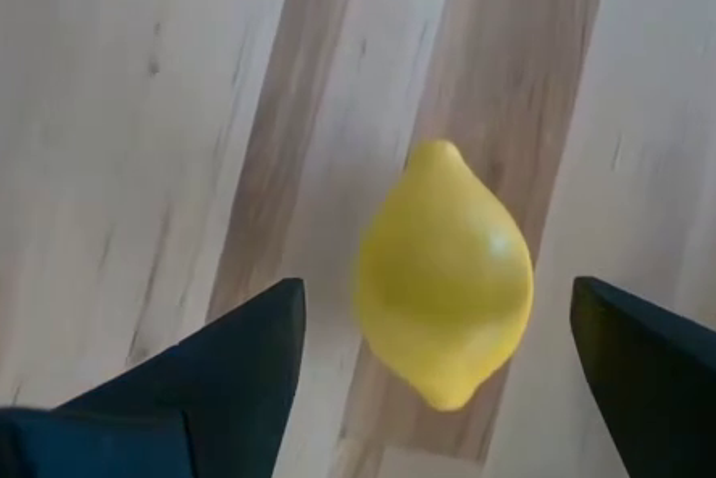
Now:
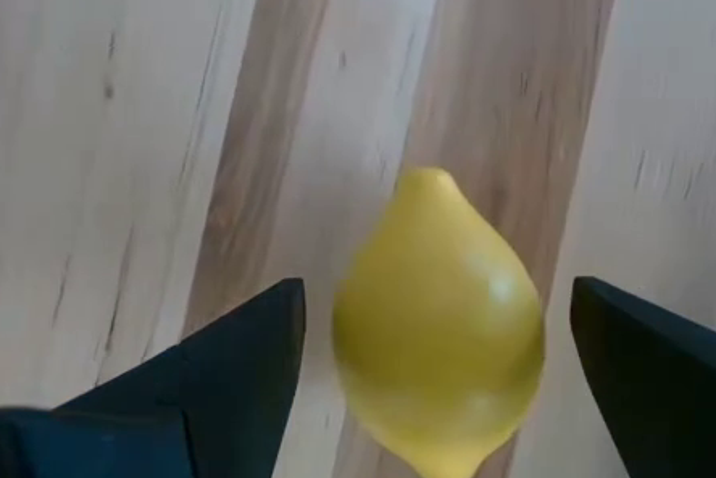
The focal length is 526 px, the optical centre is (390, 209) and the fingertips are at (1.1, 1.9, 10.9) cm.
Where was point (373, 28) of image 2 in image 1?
[390, 19]
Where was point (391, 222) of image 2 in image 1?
[404, 186]
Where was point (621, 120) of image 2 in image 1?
[601, 112]
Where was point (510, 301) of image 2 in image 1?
[506, 253]
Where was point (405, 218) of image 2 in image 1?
[417, 183]
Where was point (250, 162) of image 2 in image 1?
[279, 135]
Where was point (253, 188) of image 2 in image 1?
[281, 158]
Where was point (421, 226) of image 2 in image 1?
[430, 190]
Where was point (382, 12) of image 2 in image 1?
[399, 5]
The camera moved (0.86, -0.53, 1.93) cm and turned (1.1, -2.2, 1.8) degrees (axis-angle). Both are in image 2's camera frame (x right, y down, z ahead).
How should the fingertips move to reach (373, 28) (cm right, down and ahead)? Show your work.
In image 1: (390, 19)
Lens distortion: small
Without the rotation = (390, 19) rotated by (-1.1, 2.2, -1.8) degrees = (404, 30)
Shift in x = 404 - 373 = 31 px
Pixels from centre = 404 - 390 = 14 px
Depth = (focal length * move right - pixels from centre * move ahead) / shift = (526 * 0.86 - 14 * 1.93) / 31 = (452.36 - 27.02) / 31 = 425.34 / 31 = 13.7 cm
Right of the camera = (x - centre x) * depth / focal length = (373 - 390) * 13.7 / 526 = -0.4 cm
Down from the camera = (y - centre y) * depth / focal length = (28 - 209) * 13.7 / 526 = -4.7 cm
From the fingertips = (right, down, depth) - fingertips = (-0.4, -4.7, 13.7) - (1.1, 1.9, 10.9) = (-1.5, -6.6, 2.8) cm
Between the fingers? no
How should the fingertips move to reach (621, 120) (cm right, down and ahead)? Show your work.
In image 1: (601, 112)
Lens distortion: small
Without the rotation = (601, 112) rotated by (-1.1, 2.2, -1.8) degrees = (621, 114)
Shift in y = 114 - 120 = -6 px, too small to triangulate
Depth ≈ 13.4 cm
Right of the camera = (x - centre x) * depth / focal length = (621 - 390) * 13.4 / 526 = 5.9 cm
Down from the camera = (y - centre y) * depth / focal length = (120 - 209) * 13.4 / 526 = -2.3 cm
From the fingertips = (right, down, depth) - fingertips = (5.9, -2.3, 13.4) - (1.1, 1.9, 10.9) = (4.8, -4.2, 2.5) cm
Between the fingers? no
